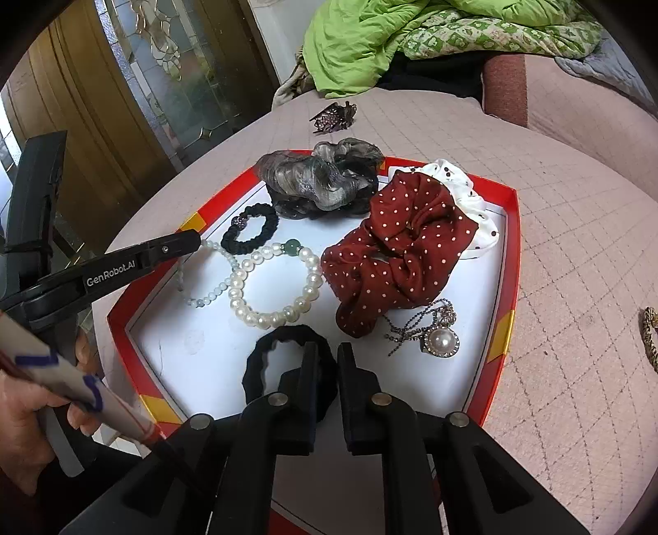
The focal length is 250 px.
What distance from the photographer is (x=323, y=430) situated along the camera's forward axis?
0.110 m

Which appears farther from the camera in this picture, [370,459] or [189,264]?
[189,264]

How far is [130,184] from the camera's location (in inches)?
24.43

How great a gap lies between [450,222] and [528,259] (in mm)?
102

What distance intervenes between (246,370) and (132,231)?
1.329 feet

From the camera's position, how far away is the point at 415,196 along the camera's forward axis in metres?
0.128

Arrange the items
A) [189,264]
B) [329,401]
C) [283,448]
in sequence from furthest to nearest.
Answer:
[189,264] > [329,401] > [283,448]

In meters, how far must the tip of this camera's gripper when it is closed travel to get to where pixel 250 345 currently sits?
0.048

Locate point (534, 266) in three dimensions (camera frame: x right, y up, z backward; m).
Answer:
(0.157, 0.013, -0.140)

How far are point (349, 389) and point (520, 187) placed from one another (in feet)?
0.870

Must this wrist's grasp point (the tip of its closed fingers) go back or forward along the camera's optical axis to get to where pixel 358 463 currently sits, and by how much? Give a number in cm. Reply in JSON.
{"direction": "back", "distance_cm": 3.3}

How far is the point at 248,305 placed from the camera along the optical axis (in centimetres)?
16.5

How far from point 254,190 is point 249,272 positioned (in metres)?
0.131

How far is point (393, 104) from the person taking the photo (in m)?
0.389

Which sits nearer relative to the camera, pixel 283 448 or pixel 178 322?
pixel 283 448

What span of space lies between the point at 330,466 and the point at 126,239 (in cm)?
47.8

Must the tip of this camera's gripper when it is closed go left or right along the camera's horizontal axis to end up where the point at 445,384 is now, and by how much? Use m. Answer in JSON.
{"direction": "right", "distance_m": 0.060}

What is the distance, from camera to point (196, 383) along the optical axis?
138 millimetres

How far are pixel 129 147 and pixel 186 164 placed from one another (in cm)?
24.5

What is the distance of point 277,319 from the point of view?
0.487ft

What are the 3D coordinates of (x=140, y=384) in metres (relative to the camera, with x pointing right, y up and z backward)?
(-0.117, -0.064, -0.120)

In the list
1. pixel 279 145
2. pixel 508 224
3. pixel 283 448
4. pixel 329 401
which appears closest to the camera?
pixel 283 448

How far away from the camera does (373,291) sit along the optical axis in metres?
0.116

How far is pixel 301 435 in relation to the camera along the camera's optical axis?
2.68 inches

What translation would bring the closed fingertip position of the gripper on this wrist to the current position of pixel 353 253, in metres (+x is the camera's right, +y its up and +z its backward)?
(0.015, 0.054, -0.013)

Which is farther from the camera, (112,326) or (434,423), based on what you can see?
(112,326)

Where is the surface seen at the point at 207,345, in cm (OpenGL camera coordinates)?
(-7.8, -4.1, -15.3)
